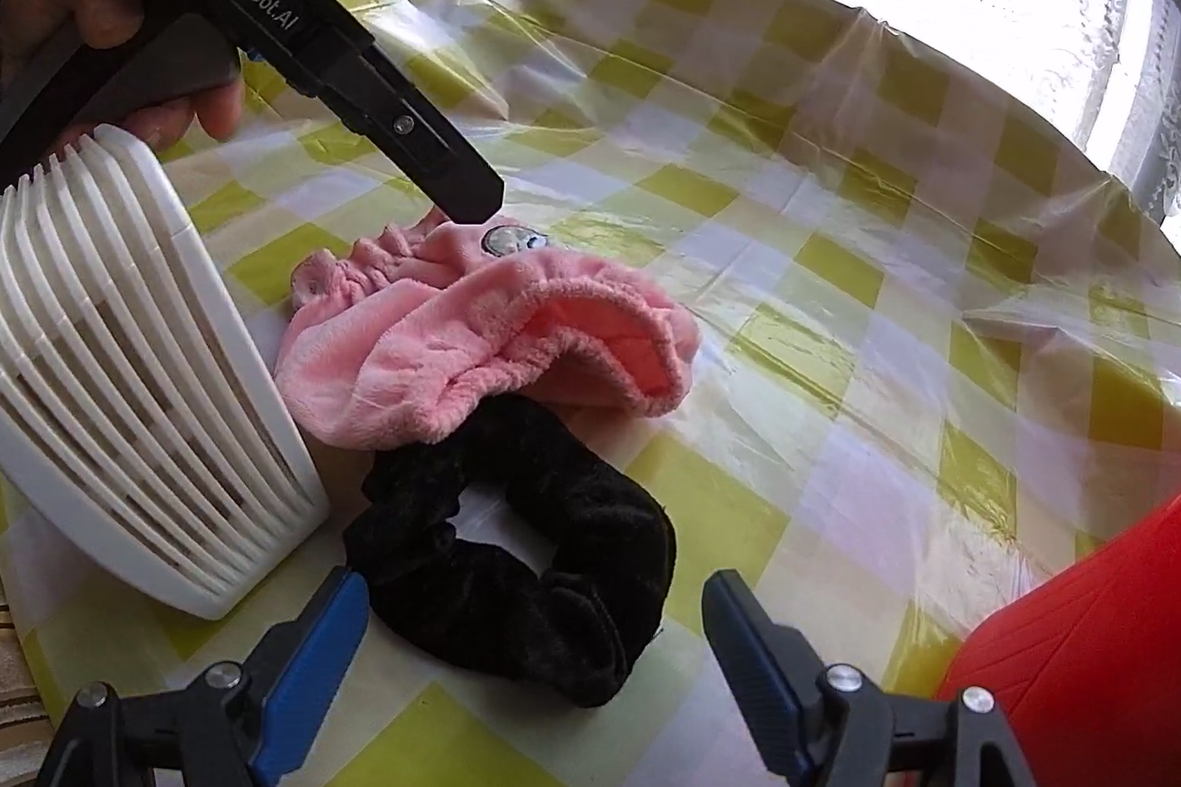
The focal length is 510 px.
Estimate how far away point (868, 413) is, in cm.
19.0
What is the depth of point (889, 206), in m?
0.285
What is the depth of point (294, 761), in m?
0.066
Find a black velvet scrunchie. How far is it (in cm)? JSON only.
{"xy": [572, 626], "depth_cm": 11.3}
